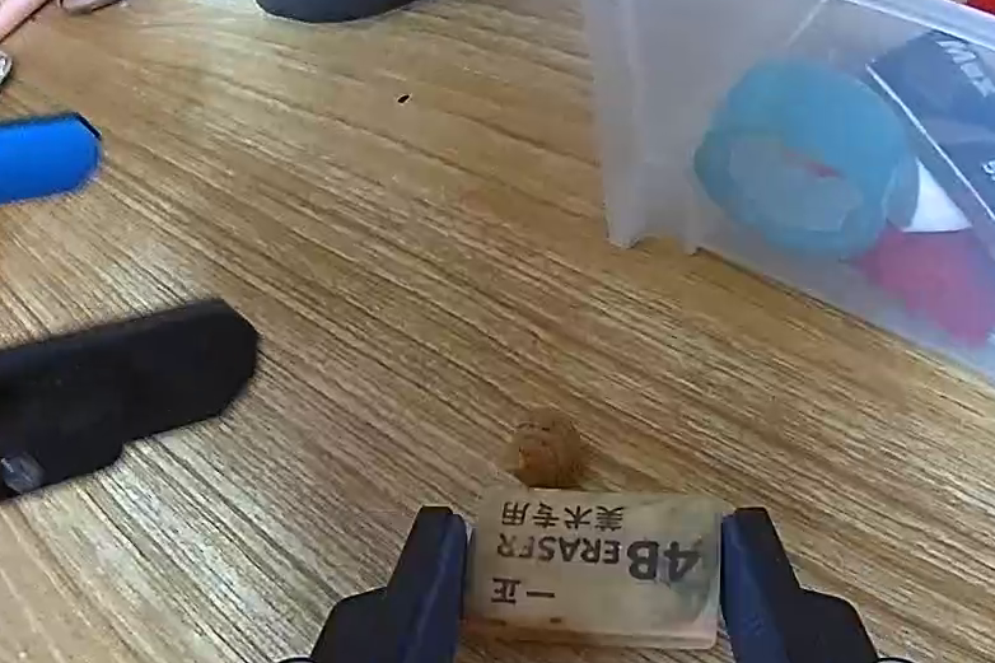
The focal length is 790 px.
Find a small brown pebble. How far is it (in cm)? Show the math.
Location: (547, 457)
Endpoints: (507, 449), (585, 449)
Apparent size = 585 - 507 = 78 px
Real size: about 1.4 cm
Distance = focal length * real size / apparent size = 790 * 1.4 / 78 = 14.2 cm
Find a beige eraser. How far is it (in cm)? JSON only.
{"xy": [569, 565], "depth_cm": 11.9}
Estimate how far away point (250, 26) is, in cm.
25.6
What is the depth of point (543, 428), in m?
0.145
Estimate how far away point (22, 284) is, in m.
0.187
